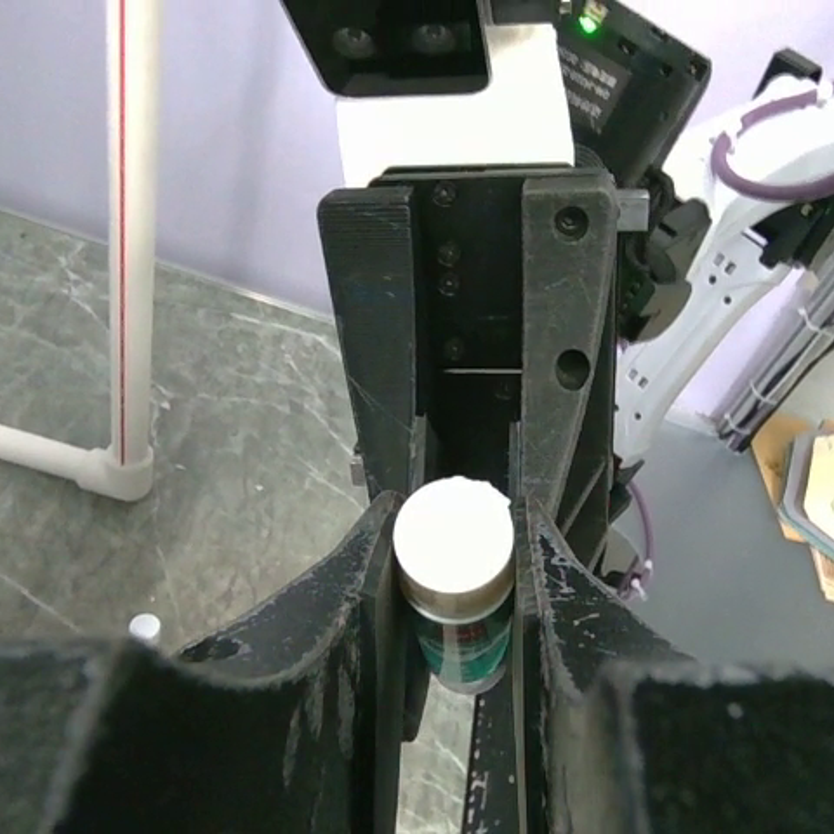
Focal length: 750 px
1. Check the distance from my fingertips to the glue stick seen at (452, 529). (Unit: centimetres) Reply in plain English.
I'd put it at 3.8 centimetres.
